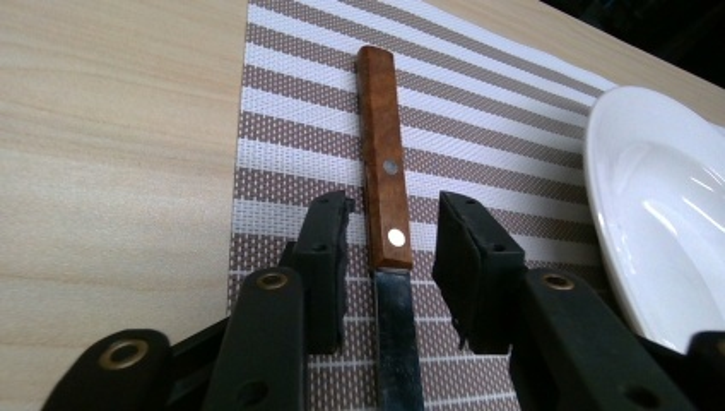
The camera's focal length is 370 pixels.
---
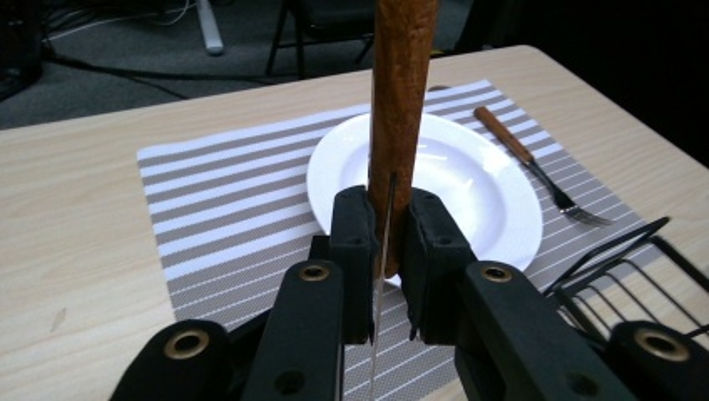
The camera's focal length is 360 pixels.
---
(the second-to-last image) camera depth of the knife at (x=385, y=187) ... 0.13 m
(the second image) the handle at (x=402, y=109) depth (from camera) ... 0.08 m
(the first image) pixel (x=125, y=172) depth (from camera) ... 0.10 m
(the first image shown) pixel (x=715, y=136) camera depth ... 0.22 m
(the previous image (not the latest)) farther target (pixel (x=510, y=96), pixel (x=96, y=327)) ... Pixel (x=510, y=96)
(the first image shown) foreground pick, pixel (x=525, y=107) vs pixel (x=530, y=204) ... Pixel (x=530, y=204)
